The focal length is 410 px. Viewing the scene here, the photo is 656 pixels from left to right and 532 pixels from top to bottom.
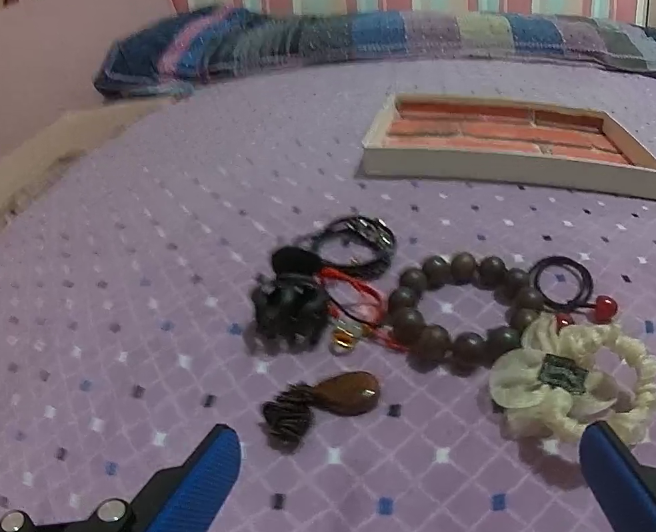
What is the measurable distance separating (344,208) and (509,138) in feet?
0.893

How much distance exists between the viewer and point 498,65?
3.144 ft

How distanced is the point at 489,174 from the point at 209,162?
1.211 feet

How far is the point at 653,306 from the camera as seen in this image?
21.0 centimetres

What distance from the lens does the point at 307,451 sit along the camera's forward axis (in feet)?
0.621

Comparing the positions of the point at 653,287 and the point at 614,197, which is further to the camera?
the point at 614,197

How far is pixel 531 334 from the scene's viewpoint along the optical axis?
19.4 centimetres

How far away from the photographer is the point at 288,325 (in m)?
0.232

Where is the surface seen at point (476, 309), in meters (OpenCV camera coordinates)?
(0.091, 0.027, 0.241)

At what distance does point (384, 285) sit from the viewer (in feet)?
0.901

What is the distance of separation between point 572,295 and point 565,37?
3.930 ft

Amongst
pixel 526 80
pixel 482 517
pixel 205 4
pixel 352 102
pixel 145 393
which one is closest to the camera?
pixel 482 517

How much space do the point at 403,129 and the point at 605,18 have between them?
1673 mm

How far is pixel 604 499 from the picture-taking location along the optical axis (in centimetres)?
7.2

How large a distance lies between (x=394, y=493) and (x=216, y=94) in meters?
1.059

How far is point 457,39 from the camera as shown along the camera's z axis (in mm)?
1050

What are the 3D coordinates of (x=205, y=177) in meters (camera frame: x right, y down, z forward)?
(-0.158, -0.112, 0.498)

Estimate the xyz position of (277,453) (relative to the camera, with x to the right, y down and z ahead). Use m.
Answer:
(-0.028, 0.093, 0.191)

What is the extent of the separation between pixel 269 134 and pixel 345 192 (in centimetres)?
26.9

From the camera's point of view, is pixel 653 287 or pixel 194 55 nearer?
pixel 653 287

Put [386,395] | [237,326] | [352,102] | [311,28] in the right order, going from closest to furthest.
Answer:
1. [386,395]
2. [237,326]
3. [352,102]
4. [311,28]

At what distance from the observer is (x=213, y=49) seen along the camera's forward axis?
123.4 cm

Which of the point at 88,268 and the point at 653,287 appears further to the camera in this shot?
the point at 88,268
